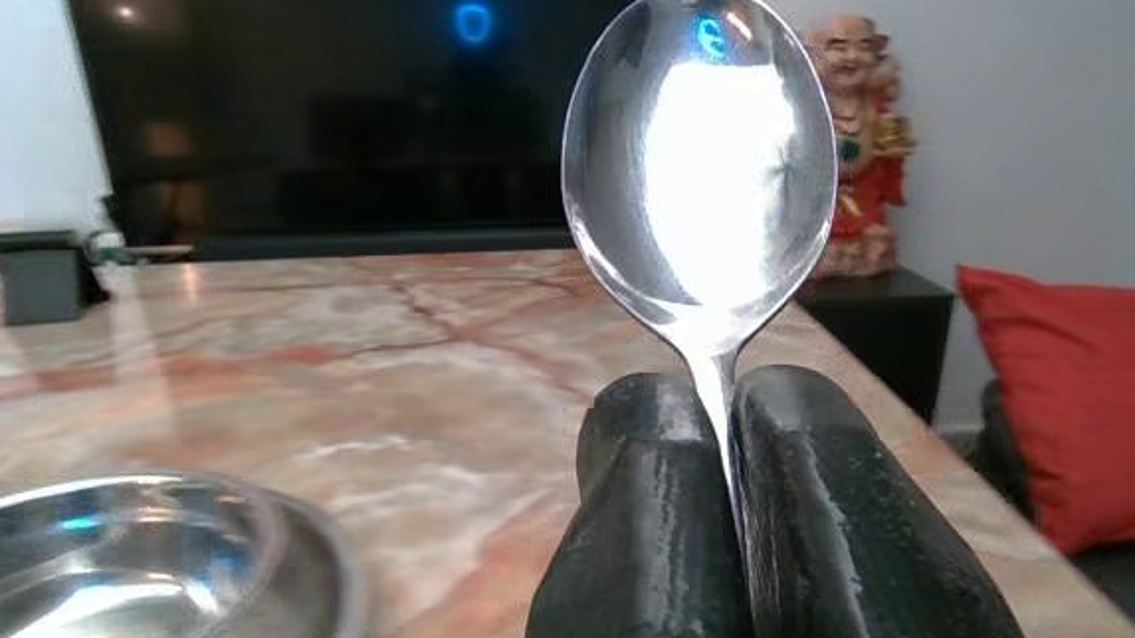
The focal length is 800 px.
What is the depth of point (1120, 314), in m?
0.895
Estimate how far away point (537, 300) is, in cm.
73.1
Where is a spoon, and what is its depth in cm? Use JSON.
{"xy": [698, 153], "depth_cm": 11.5}
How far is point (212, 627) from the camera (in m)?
0.228
